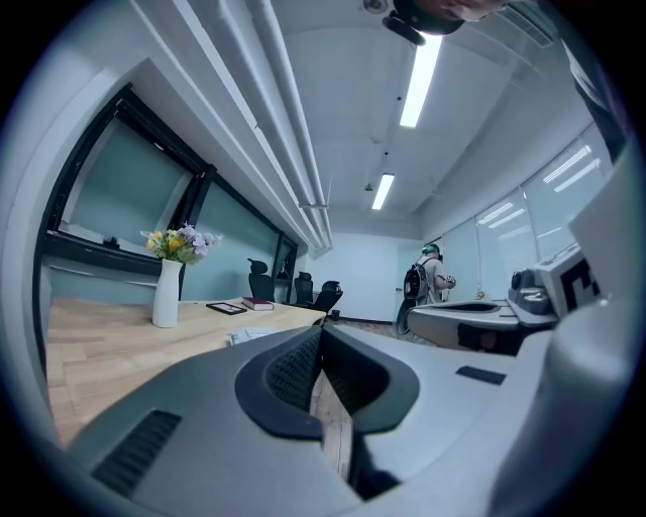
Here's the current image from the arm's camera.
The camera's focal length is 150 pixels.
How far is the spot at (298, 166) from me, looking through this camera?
1.40 m.
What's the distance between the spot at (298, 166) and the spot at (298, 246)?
2.50 m.
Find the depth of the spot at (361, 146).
2.31 m.
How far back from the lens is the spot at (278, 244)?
2.70 m.
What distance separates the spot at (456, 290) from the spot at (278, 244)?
3.91 m.
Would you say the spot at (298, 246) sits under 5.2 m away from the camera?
Yes.
